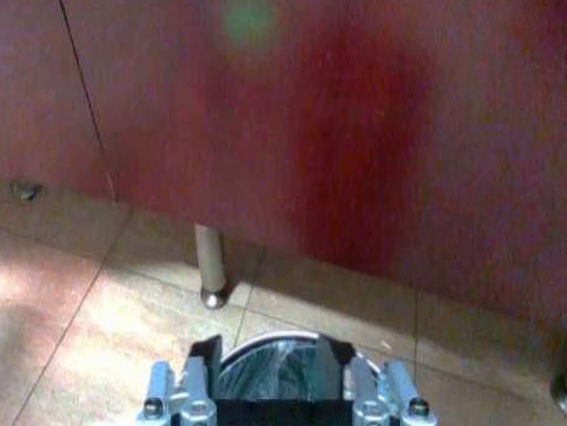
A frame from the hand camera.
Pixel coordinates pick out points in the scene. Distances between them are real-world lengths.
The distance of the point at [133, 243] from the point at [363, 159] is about 549 mm.
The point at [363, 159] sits 451 mm from the camera.
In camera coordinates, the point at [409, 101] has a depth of 403 mm.
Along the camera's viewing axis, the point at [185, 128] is 487 mm out.
